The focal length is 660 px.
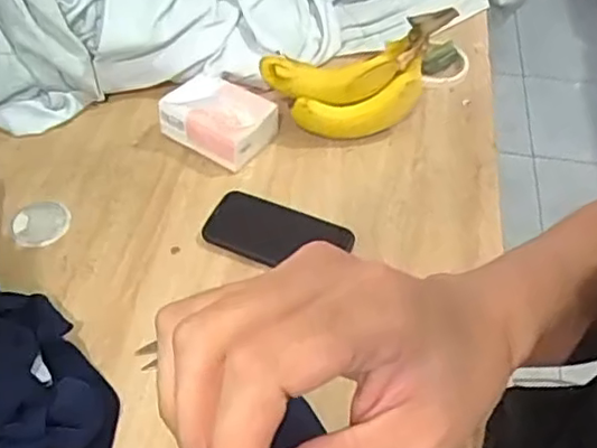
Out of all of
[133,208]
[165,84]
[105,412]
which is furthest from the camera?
[165,84]

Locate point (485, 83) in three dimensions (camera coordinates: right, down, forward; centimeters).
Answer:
(24.9, -19.0, 89.9)

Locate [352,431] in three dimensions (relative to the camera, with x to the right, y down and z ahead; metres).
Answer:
(0.018, 0.070, 0.229)

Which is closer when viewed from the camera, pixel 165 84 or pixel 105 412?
pixel 105 412

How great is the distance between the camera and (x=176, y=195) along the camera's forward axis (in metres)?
0.75

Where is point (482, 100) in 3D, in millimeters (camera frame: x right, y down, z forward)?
(236, -161, 868)

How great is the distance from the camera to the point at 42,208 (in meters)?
0.74

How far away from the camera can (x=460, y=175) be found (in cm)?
78.3

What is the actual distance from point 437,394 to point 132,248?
524mm

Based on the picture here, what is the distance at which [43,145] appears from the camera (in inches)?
32.15

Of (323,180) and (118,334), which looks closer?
(118,334)

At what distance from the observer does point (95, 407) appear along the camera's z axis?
21.89 inches

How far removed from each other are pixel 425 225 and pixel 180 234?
26.6cm

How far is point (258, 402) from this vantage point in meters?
0.19

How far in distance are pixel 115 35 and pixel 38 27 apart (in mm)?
101

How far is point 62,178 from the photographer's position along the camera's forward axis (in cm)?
77.1

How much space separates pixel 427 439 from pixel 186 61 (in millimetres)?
721

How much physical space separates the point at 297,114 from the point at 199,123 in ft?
0.39

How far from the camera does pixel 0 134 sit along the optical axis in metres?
0.82

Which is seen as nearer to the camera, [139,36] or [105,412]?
[105,412]

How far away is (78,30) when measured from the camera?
831 millimetres

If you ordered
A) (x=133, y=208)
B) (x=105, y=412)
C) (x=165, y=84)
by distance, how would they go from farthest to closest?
(x=165, y=84) → (x=133, y=208) → (x=105, y=412)

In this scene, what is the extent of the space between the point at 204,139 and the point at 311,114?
0.13 meters
